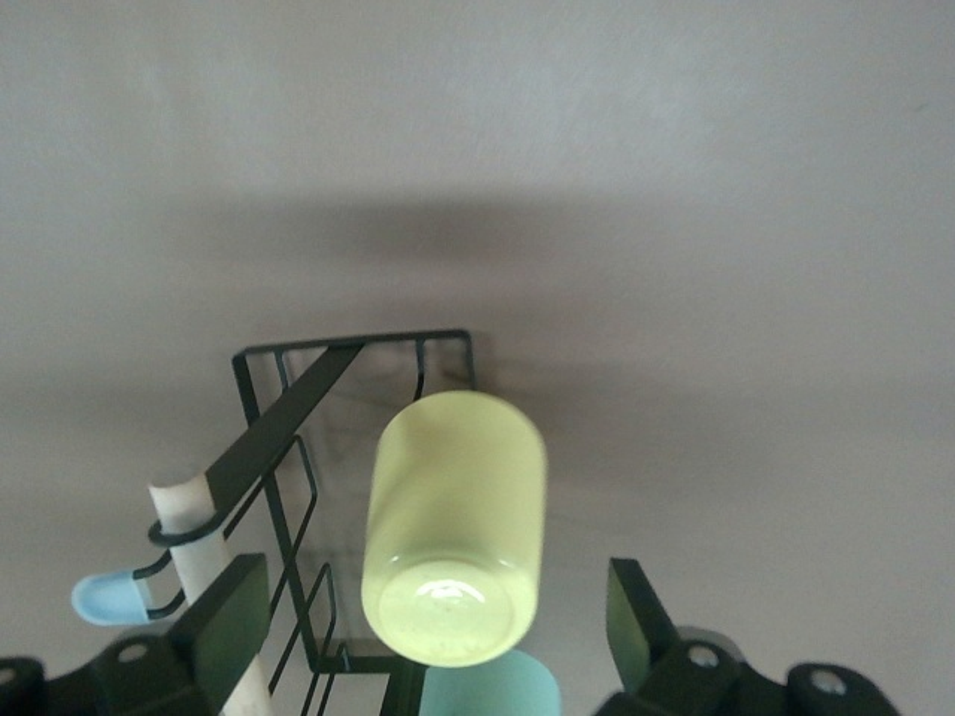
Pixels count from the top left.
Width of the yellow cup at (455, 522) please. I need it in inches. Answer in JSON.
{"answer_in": 2.5}
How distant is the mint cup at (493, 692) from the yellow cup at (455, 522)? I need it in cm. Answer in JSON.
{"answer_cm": 13.4}
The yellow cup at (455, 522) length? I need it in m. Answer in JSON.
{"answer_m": 0.104}
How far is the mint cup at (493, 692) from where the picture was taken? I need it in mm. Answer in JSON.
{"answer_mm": 275}
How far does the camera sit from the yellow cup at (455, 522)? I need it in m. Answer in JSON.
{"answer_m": 0.192}
